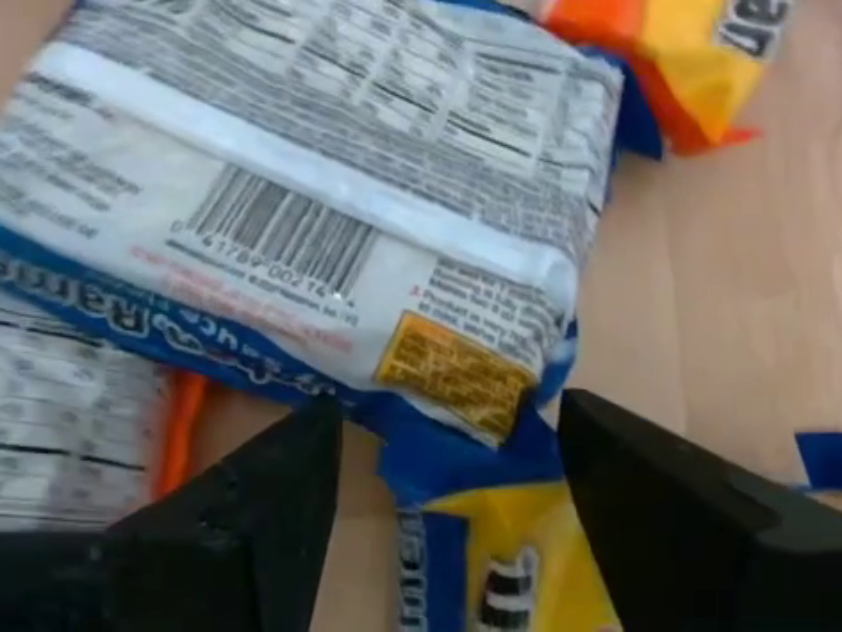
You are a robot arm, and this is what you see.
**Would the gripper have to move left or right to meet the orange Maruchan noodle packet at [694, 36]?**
right

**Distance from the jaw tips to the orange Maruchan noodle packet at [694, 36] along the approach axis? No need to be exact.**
2 in

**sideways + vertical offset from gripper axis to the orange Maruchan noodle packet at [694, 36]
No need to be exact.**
right by 2 in, then up by 3 in

